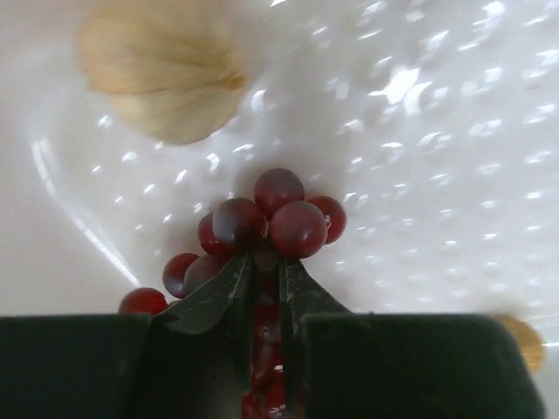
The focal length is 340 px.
> I need to know which of the spot at (365, 13) and the spot at (326, 137) is farther from the camera. Format: JSON
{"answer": "spot at (326, 137)"}
> Tell me whether the spot at (539, 94) is closer to the camera than the spot at (416, 236). Format: JSON
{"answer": true}
> Quick one: depth of the spot at (465, 176) in centimeters? Format: JSON
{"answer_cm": 13.9}
> Is distance camera to the spot at (1, 283) smaller than 29 centimeters? Format: JSON
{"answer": true}
> How far is the spot at (528, 121) from me, looking through this camera in centimeters? Format: JSON
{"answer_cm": 12.4}
